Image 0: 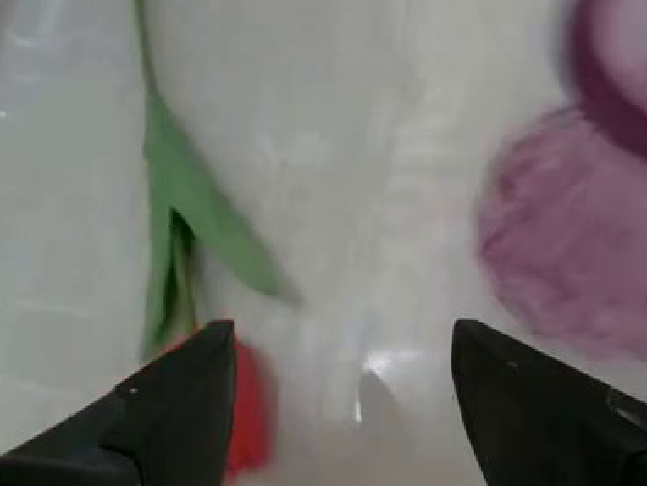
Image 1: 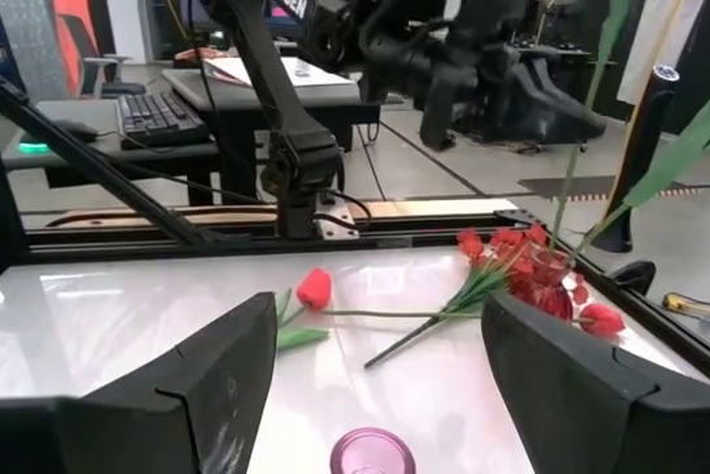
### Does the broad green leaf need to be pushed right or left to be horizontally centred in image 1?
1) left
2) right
1

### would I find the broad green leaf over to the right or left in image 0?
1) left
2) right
1

